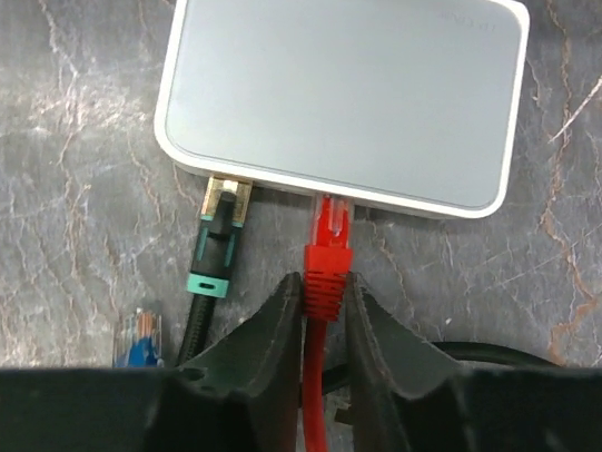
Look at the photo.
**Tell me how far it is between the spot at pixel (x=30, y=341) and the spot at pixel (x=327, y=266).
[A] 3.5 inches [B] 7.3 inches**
A

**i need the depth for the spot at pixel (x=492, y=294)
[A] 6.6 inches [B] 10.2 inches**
A

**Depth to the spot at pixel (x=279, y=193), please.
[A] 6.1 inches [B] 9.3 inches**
A

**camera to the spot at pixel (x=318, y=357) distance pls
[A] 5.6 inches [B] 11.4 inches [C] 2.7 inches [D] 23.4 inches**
A

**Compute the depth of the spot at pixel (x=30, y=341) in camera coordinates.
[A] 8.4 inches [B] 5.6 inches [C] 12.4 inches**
B

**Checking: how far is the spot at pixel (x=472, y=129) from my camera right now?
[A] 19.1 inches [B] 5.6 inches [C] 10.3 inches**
B

